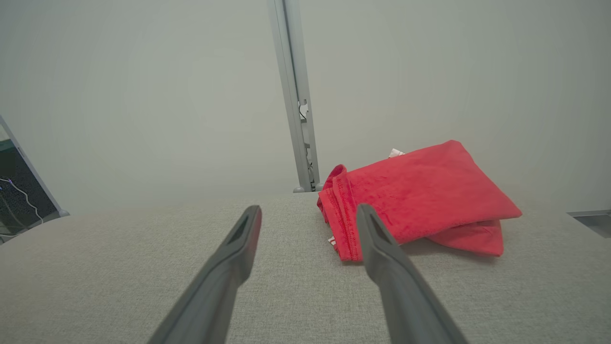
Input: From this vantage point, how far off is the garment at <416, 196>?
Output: The depth of the garment at <416, 196> is 269 millimeters.
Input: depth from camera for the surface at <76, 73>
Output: Relative to the camera, the surface at <76, 73> sits at a depth of 657 millimeters.
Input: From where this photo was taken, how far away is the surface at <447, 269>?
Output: In camera coordinates, the surface at <447, 269> has a depth of 225 millimeters.
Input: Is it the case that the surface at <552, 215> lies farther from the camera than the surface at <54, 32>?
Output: No
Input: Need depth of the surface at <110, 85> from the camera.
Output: The camera's distance to the surface at <110, 85> comes out to 667 millimeters.
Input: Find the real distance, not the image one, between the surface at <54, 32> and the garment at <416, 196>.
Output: The estimated distance from the garment at <416, 196> to the surface at <54, 32> is 982 millimeters.
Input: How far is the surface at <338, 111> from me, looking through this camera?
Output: The surface at <338, 111> appears at a camera distance of 661 millimeters.
